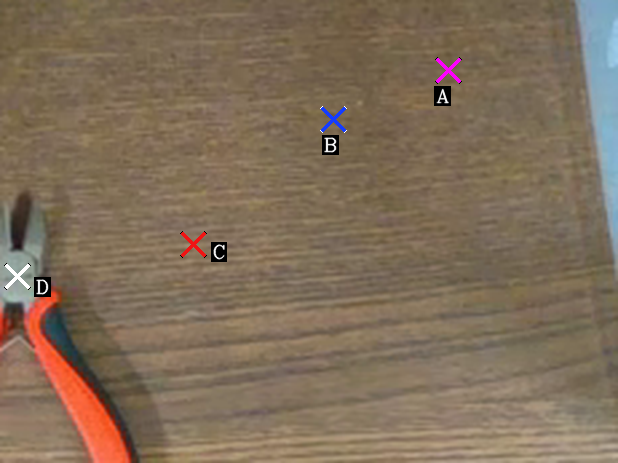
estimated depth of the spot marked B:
27.1 cm
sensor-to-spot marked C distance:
26.7 cm
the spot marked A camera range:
27.3 cm
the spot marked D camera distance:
25.8 cm
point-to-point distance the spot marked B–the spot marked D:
10.7 cm
